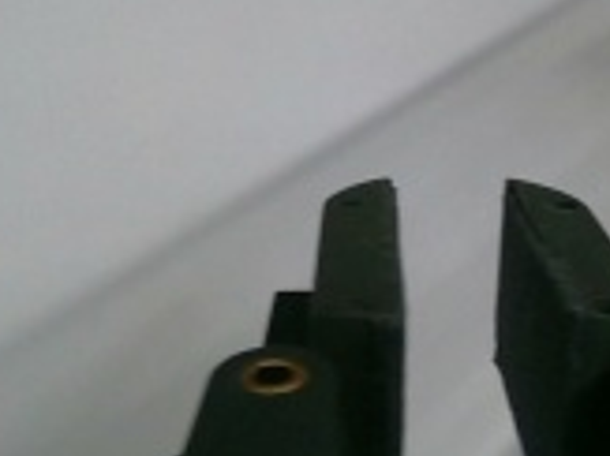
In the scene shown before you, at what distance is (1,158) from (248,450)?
0.176m

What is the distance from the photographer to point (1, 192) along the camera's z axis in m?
0.213

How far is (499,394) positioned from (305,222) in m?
0.067

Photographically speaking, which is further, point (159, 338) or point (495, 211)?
point (495, 211)

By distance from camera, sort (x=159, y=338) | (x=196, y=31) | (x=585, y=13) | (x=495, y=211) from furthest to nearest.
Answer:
(x=585, y=13), (x=196, y=31), (x=495, y=211), (x=159, y=338)

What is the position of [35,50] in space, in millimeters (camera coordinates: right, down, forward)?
(-78, -53, 245)

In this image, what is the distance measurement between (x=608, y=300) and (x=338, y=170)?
0.518 feet

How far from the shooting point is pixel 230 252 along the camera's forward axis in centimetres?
21.0

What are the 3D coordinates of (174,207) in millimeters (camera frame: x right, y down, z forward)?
(-33, -6, 216)

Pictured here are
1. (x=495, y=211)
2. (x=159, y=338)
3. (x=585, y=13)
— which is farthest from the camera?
(x=585, y=13)

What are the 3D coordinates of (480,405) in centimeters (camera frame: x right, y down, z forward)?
(4.2, 4.2, 19.1)

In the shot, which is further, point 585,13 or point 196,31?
point 585,13

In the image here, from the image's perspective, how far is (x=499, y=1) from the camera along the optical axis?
0.292 m

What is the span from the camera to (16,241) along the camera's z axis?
205 mm

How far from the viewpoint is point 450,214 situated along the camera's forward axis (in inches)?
8.93

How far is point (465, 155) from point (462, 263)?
4.1 cm

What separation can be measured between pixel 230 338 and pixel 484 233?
0.077 m

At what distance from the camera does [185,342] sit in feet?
0.633

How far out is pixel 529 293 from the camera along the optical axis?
0.090 metres

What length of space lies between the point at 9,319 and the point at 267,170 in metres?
0.077

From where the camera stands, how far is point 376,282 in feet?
0.274

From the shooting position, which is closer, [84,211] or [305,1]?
[84,211]

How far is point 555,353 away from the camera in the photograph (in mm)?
80
